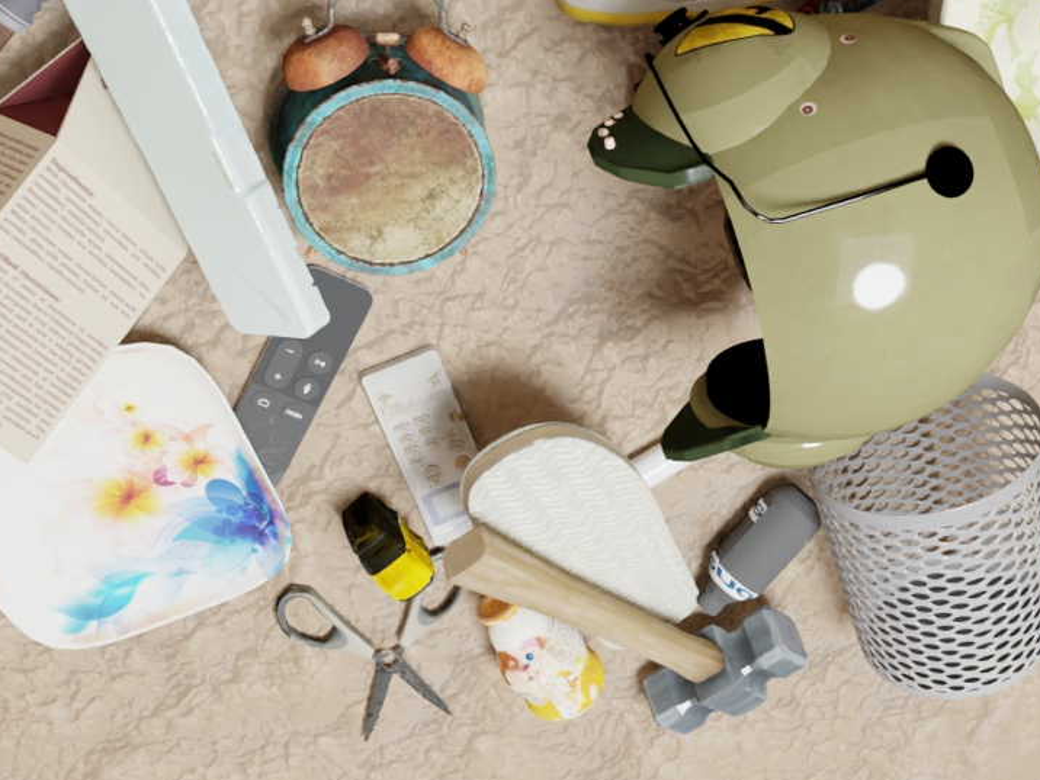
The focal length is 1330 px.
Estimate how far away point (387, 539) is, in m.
0.84
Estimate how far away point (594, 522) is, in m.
0.85
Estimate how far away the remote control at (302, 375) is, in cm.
81.9
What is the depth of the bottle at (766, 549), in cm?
95.8
